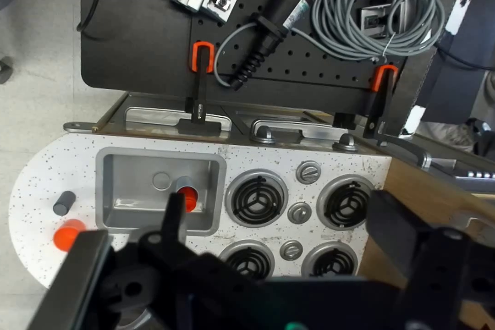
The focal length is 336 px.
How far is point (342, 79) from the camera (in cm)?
57.2
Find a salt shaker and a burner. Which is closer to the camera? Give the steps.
Salt shaker: at (65, 203), depth ≈ 60.1 cm
Burner: at (257, 198), depth ≈ 71.3 cm
Compare the depths: 60.1 < 71.3
Closer to the camera: salt shaker
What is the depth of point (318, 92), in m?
0.576
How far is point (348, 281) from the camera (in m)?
0.093
